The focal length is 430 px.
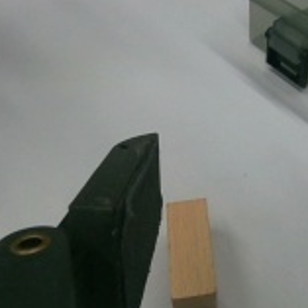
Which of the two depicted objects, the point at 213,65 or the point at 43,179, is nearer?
the point at 43,179

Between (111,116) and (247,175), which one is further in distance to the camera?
(111,116)

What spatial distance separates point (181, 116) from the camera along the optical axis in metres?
0.21

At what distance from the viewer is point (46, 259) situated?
0.07 metres

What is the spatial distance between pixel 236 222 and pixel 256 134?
0.157 feet

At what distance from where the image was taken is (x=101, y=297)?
0.249ft

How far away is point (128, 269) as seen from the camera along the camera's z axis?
3.02 inches

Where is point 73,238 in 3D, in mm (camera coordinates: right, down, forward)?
(-13, 14, 74)

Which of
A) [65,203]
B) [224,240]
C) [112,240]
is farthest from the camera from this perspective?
[65,203]

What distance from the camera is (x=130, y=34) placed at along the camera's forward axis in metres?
0.26

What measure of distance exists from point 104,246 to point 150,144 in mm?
31

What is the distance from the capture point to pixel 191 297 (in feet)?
0.45

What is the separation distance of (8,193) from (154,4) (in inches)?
5.83

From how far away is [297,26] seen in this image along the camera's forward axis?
19.0 cm

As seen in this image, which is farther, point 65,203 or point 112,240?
point 65,203

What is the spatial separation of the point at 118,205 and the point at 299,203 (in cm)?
12.2

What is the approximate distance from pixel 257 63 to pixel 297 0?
46 millimetres

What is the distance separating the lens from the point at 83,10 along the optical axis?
0.28m

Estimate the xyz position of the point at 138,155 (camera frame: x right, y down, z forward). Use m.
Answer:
(-0.003, 0.000, 0.091)

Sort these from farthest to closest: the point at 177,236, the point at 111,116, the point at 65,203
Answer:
the point at 111,116 > the point at 65,203 > the point at 177,236

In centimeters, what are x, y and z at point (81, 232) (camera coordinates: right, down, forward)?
(-1.1, 1.3, 7.4)

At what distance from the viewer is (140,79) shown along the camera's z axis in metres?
0.23

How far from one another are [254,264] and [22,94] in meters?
0.15
